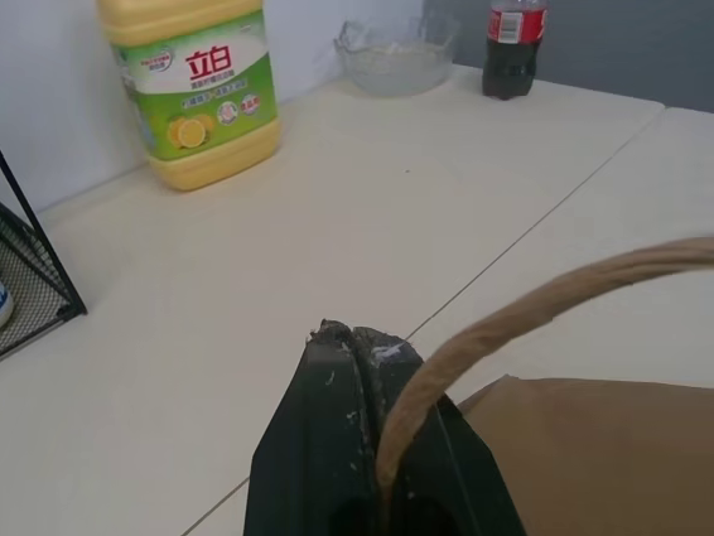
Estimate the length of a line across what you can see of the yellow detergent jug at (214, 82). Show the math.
Real size ~ 13.8 cm
Edge pixels: (129, 94), (272, 74)
Size in pixels = sqrt((272 - 129)**2 + (94 - 74)**2) = 144 px
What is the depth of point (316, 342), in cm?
8.4
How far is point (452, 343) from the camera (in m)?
0.064
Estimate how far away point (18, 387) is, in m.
0.336
